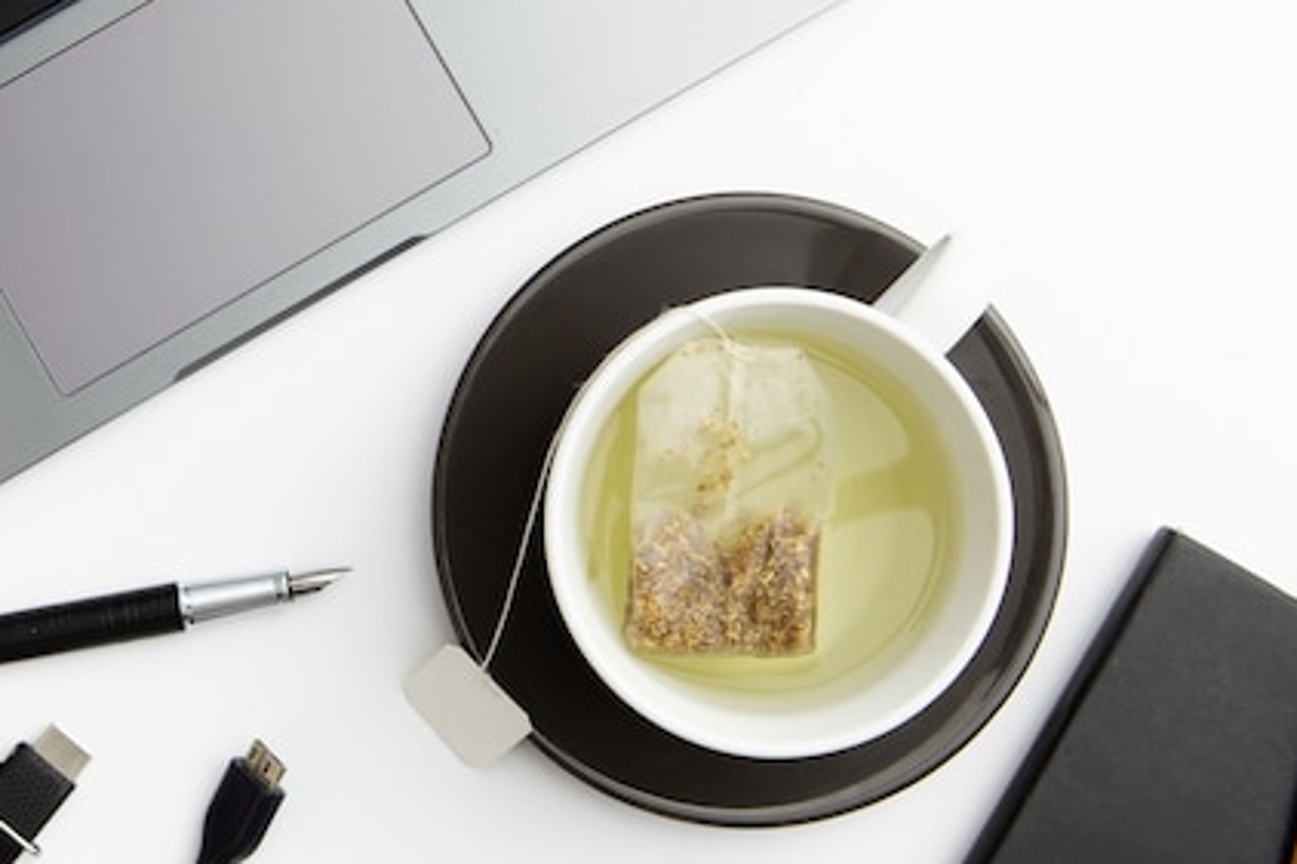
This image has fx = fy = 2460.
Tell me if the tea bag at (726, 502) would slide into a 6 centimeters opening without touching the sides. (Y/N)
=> Y
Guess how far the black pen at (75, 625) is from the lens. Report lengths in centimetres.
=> 57.7 centimeters
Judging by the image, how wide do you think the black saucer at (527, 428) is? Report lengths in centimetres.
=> 14.7 centimeters
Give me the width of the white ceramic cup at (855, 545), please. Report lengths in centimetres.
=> 10.2 centimeters
